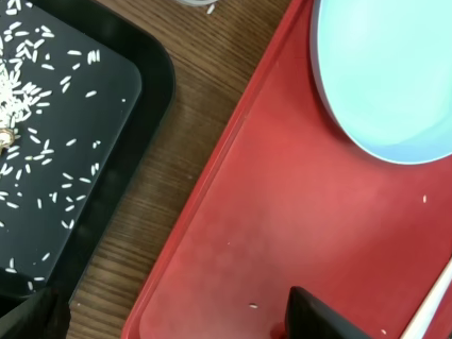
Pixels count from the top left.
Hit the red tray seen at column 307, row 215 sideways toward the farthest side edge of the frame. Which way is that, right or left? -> left
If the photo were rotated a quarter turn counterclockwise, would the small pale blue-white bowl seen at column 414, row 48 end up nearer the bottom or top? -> top
